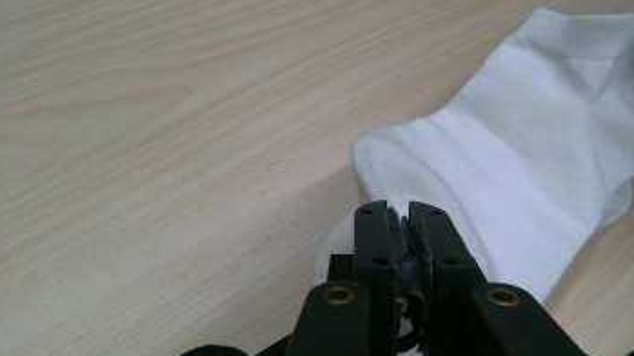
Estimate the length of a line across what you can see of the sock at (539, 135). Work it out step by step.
True size ≈ 10.0 cm
Edge pixels: (474, 75), (622, 213)
Size in the image = sqrt((622 - 474)^2 + (213 - 75)^2) = 202 px
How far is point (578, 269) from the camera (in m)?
0.18
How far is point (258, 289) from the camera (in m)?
0.15
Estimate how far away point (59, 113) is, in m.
0.17
